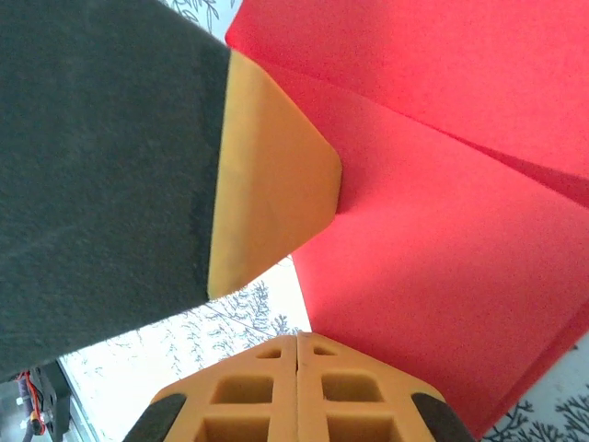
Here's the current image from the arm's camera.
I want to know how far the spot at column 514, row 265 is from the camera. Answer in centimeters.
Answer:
about 6.2 cm
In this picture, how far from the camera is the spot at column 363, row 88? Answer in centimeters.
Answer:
about 7.6 cm
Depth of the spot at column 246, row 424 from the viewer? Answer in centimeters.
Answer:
about 6.0 cm
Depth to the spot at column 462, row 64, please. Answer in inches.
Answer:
about 2.5 in
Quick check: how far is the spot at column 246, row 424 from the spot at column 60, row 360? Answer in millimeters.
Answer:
about 299 mm
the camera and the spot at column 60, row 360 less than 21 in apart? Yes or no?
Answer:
yes
